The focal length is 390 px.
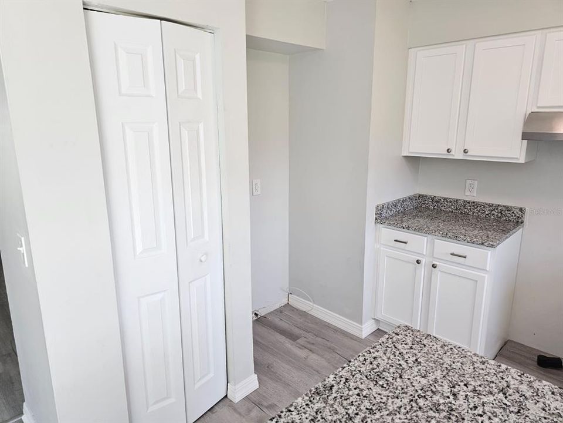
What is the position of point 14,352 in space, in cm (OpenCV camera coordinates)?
(-187, 99, 269)

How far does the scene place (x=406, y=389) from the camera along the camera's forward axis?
934 mm

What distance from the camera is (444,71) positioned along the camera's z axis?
8.49ft

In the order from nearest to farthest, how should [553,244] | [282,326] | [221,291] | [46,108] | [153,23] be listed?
[46,108] < [153,23] < [221,291] < [553,244] < [282,326]

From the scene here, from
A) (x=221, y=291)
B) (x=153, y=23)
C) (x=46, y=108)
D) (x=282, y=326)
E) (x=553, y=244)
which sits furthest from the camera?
(x=282, y=326)

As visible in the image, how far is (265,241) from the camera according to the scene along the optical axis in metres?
3.12

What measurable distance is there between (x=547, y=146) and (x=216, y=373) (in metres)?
2.47

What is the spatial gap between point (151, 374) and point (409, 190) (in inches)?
88.9

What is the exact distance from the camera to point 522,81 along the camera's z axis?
7.48ft

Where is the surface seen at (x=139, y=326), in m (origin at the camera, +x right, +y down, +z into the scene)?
(-0.64, 0.52, 1.74)

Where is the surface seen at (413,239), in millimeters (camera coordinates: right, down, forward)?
(897, 190, 2627)

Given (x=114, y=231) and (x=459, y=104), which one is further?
(x=459, y=104)

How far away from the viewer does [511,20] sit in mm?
2273

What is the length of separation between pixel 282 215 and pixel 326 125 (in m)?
0.84

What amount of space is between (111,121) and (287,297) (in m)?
2.32

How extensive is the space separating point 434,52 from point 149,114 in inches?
78.2

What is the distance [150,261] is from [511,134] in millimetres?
2210

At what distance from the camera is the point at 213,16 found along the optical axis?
5.71 feet

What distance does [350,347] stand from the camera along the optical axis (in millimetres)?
2773

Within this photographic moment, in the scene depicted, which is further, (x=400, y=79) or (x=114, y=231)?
(x=400, y=79)

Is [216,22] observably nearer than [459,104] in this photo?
Yes

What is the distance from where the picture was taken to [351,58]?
8.54 feet

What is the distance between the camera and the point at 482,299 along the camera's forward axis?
7.79 feet
